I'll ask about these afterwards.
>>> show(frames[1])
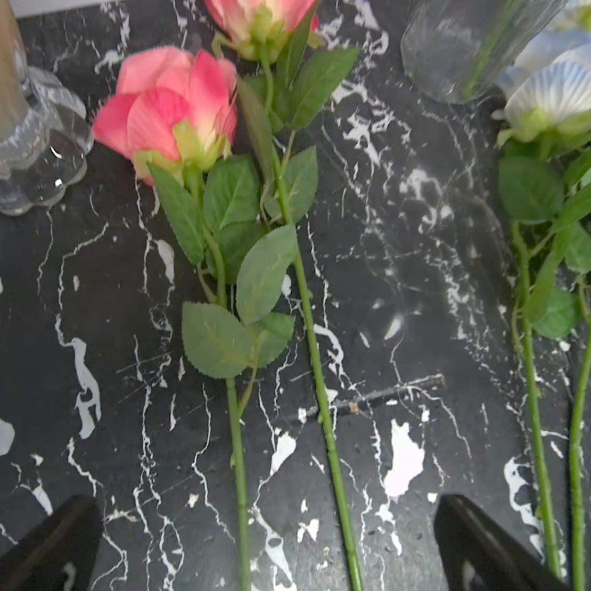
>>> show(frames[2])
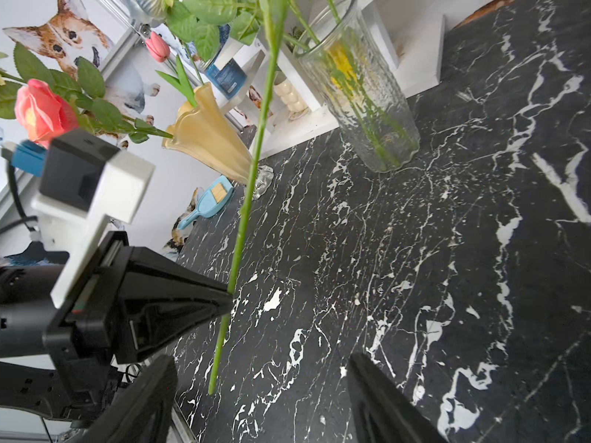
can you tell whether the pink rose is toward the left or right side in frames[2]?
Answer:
left
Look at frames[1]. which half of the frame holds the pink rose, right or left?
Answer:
left
